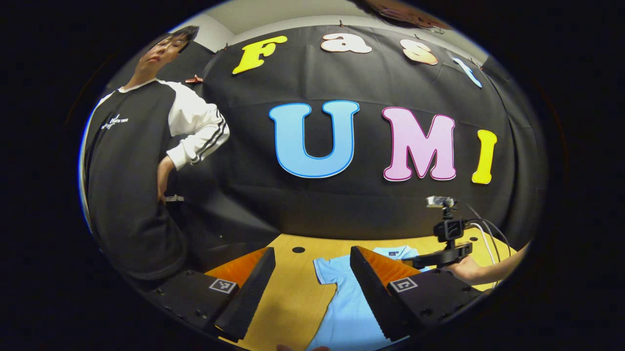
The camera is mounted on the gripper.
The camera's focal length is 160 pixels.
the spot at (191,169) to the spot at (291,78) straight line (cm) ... 58.6
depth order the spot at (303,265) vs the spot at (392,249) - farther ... spot at (392,249)
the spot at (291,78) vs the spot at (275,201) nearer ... spot at (291,78)
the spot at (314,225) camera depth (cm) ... 67.0
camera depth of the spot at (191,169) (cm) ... 51.0
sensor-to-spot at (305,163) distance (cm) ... 56.5
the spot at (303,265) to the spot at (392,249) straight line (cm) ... 36.9
